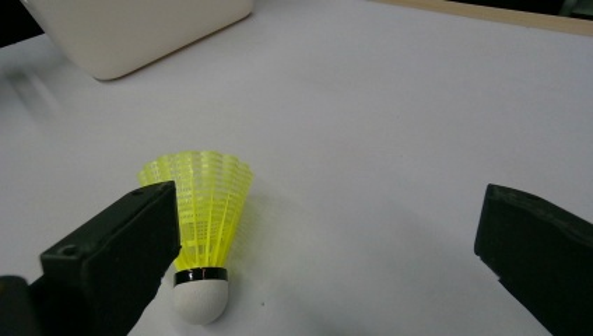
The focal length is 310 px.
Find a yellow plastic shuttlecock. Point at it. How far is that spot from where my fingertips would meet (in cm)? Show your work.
Where the fingertips would meet: at (320, 185), depth ≈ 11.2 cm
Yellow plastic shuttlecock: at (213, 178), depth ≈ 16.1 cm
Forward = object depth − fingertip depth = 16.1 − 11.2 = 4.9 cm
Right of the fingertips ≈ -5.3 cm
Down from the fingertips ≈ -0.1 cm
Distance = √(forward² + right² + down²) = √(4.9² + (-5.3)² + (-0.1)²) = 7.2 cm
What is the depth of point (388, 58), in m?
0.307
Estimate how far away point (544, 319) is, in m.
0.067
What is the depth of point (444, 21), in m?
0.345
